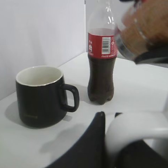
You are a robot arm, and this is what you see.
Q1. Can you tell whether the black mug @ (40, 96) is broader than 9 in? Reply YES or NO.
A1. NO

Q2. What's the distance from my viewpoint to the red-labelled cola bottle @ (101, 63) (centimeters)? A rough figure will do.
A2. 35 cm

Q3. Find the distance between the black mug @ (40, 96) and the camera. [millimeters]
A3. 295 mm

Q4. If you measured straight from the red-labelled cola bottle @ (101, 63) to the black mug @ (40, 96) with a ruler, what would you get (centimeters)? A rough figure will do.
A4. 13 cm

